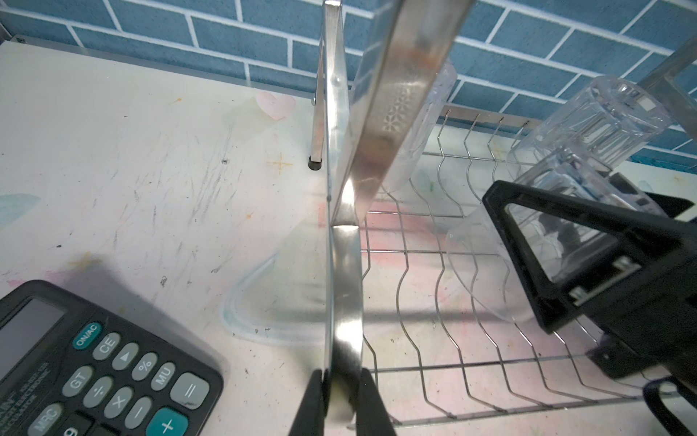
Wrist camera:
Prompt: In the actual world, the spot at pixel (624, 418) is how far from the spot at pixel (74, 364)? [inches] Just the number.
Response: 19

Prompt: Depth to the black calculator near (94, 362), please. [inches] Just the number.
Response: 6

Prompt: Which one's further back, the spot at pixel (196, 148) or the spot at pixel (493, 378)?
Response: spot at pixel (196, 148)

Prompt: Taking 10 in as the threshold, is the spot at pixel (74, 364) beyond it from the camera? Write 1 for yes and 0 for no.
Response: 0

Prompt: How far does the camera sit from the spot at pixel (396, 240)? [inches] Just the number.
Response: 11

Prompt: is the camera less than 2 in away from the spot at pixel (621, 253)
Write 1 for yes and 0 for no.
Response: 0

